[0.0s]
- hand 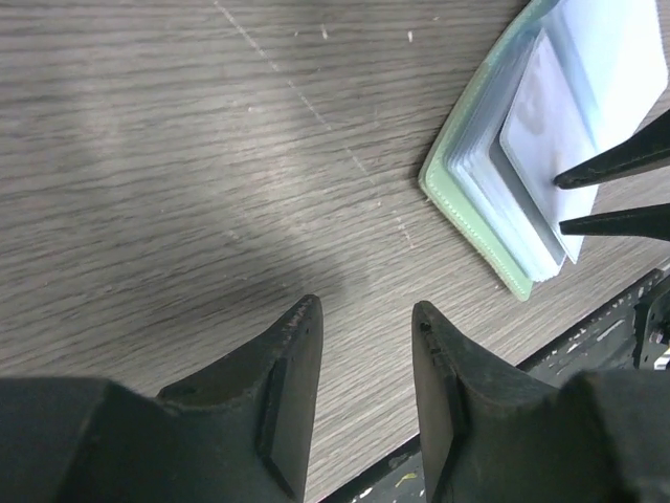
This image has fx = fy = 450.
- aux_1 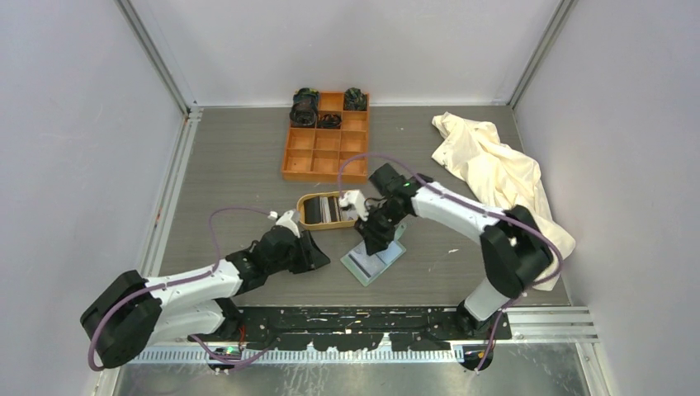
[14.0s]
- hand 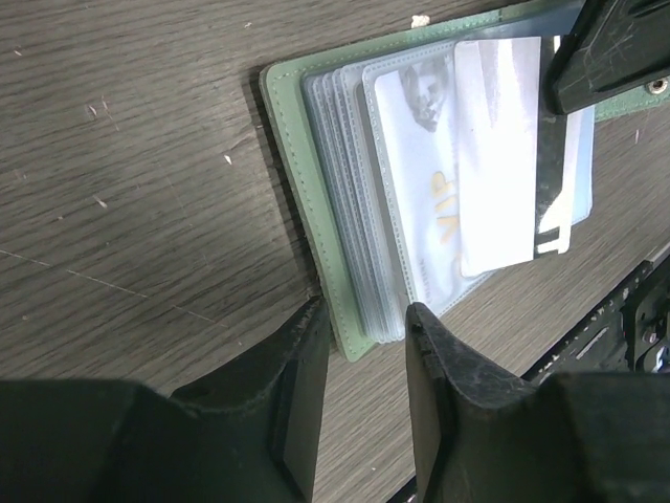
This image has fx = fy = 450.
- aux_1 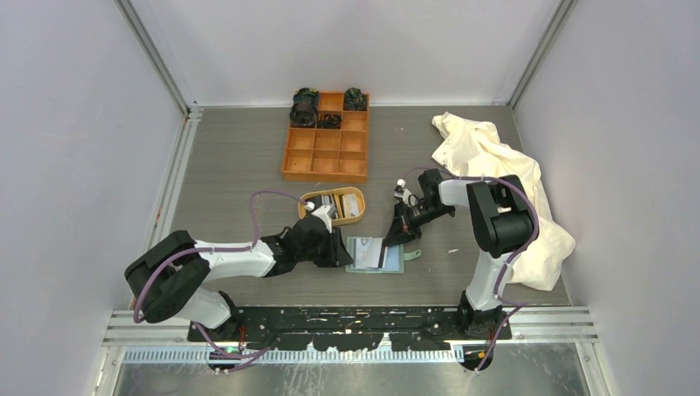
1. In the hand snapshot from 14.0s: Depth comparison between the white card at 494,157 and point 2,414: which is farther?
The white card at 494,157
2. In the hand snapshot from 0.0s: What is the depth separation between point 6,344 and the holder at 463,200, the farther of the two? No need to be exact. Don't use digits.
Sixty-one millimetres
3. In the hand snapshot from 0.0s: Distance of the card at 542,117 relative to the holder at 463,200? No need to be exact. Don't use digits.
Forty-nine millimetres
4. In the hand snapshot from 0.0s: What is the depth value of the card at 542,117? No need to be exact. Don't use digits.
One hundred seventy-eight millimetres
